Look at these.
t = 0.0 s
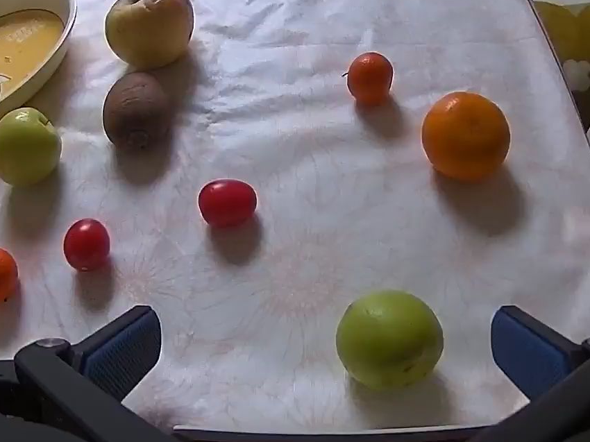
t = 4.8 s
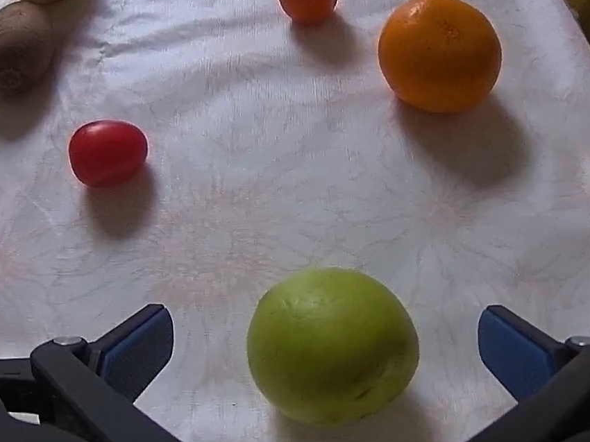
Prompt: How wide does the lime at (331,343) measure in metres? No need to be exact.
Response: 0.05

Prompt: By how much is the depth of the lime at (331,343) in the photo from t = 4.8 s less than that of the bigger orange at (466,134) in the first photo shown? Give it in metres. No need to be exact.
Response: 0.17

